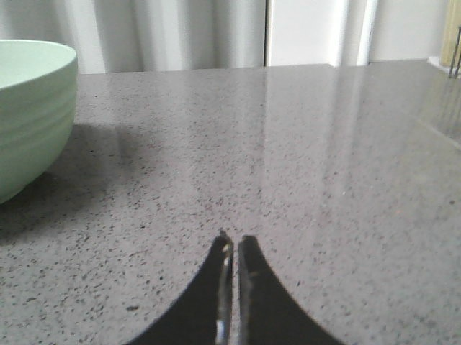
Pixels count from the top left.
To point right at the green bowl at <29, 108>, I need to shift 5 inches to the left and 1 inch up.
The camera is separated from the green bowl by 8 inches.
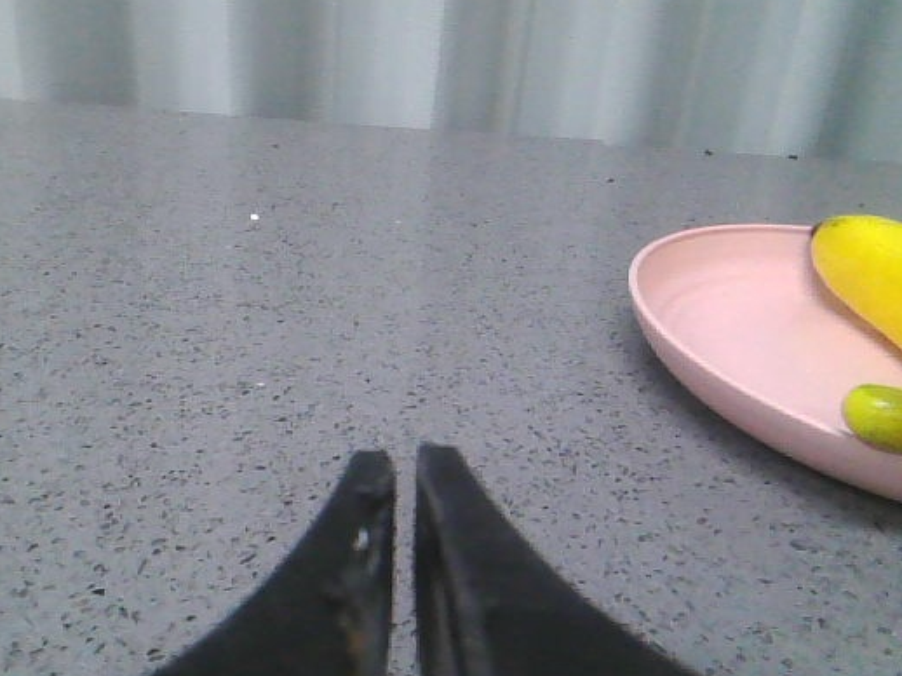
The camera is separated from the plate at <725, 333> by 14 inches.
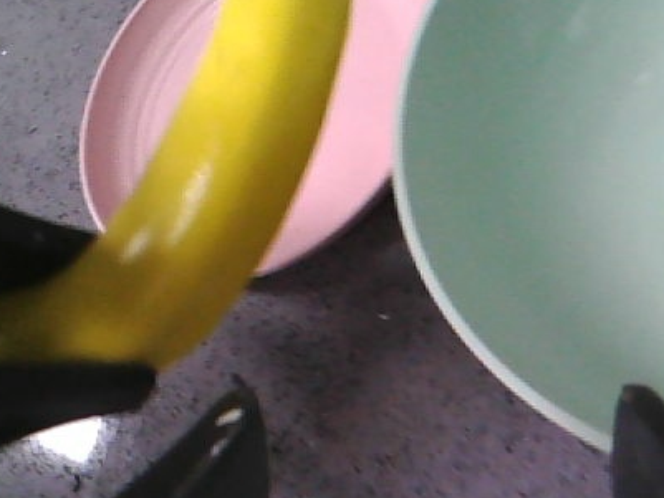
The camera is separated from the banana at <226, 158> by 9 inches.
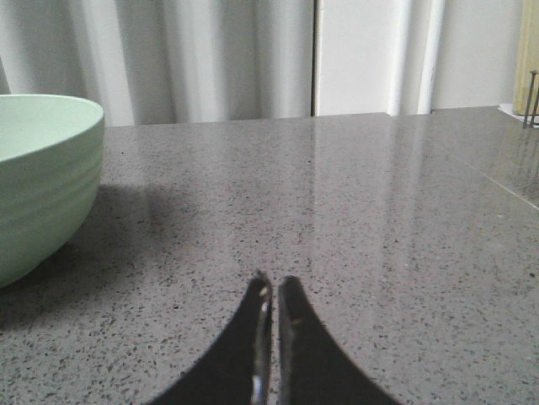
The camera is separated from the bowl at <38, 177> by 9 inches.
